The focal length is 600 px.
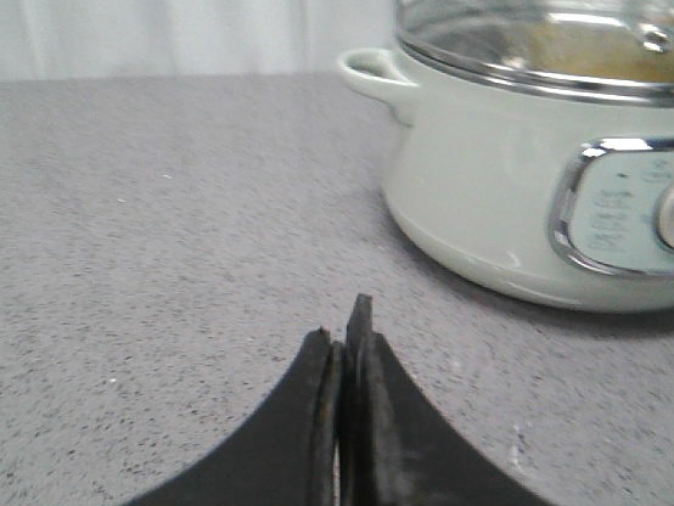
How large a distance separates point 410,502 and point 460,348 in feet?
0.88

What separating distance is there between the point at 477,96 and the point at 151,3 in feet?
1.73

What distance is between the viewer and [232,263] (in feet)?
1.29

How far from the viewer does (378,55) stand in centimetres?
38.0

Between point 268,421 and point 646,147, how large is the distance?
0.806ft

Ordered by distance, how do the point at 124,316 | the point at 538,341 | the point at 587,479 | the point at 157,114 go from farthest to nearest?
the point at 157,114 → the point at 124,316 → the point at 538,341 → the point at 587,479

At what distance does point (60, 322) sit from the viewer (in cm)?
34.5

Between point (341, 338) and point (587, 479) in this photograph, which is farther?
point (341, 338)

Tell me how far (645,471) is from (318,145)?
39.3 centimetres

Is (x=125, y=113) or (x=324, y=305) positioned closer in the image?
(x=324, y=305)

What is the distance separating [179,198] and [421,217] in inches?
8.32

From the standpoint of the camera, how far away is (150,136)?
57.8 centimetres

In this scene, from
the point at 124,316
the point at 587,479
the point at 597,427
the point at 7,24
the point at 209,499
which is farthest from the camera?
the point at 7,24

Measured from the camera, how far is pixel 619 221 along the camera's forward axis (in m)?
0.28

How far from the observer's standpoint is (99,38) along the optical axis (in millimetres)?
701

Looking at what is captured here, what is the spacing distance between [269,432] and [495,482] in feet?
0.10

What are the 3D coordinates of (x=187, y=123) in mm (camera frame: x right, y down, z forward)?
(-151, -132, 609)

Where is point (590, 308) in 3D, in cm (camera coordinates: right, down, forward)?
(13.9, 3.0, 32.7)

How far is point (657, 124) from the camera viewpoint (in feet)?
0.87

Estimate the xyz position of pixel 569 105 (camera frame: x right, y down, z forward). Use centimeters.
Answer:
(10.7, -6.8, 27.1)

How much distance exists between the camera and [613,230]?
0.29 m

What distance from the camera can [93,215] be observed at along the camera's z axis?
44.9 centimetres

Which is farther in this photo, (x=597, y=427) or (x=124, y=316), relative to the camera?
(x=124, y=316)
